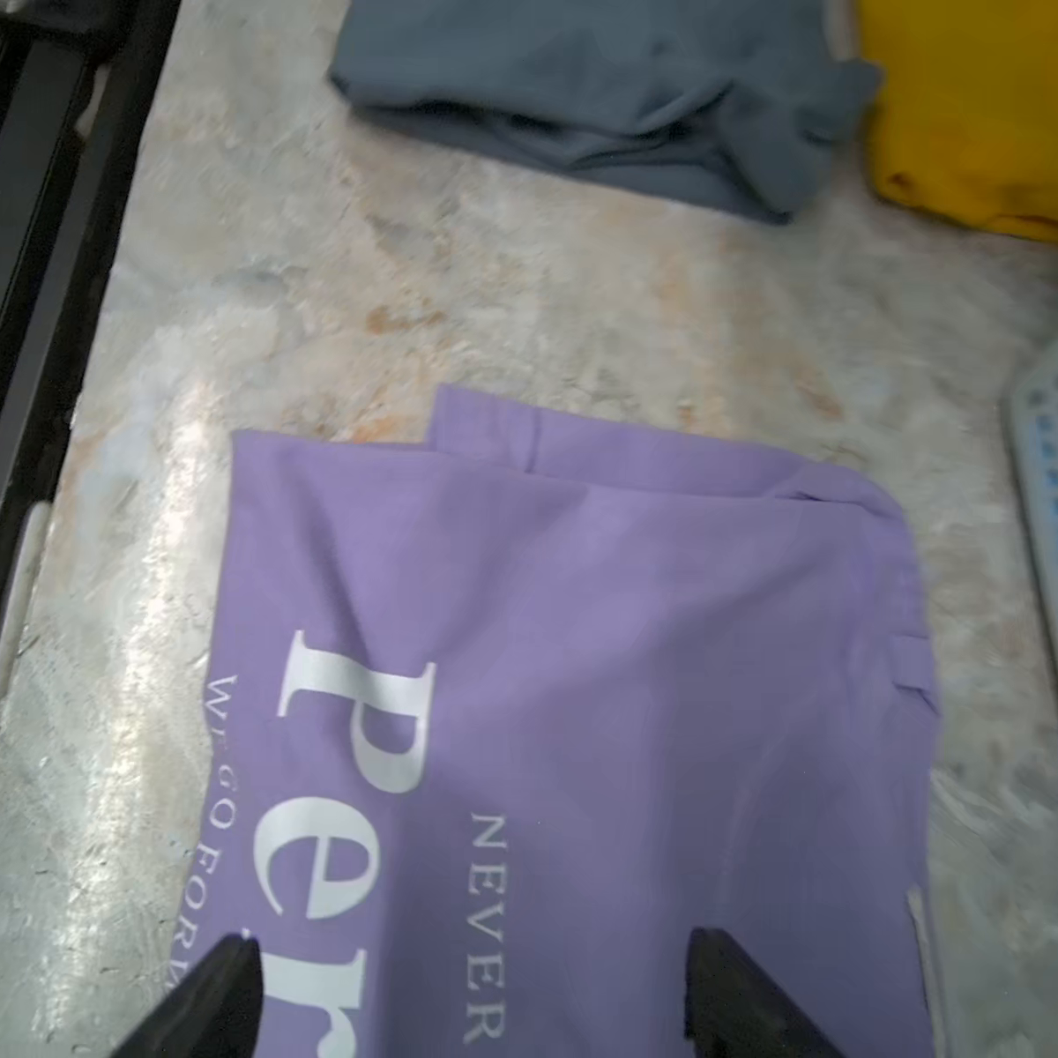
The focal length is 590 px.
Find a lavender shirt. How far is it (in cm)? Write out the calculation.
Location: (612, 642)
Opposite edges: (205, 719), (939, 733)
Apparent size = √((939 - 205)² + (733 - 719)²) = 734 px
Real size ≈ 24.0 cm
Distance = focal length · real size / apparent size = 590 · 24.0 / 734 = 19.3 cm
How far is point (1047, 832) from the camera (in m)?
0.205
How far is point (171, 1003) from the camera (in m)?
0.070
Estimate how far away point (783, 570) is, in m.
0.204
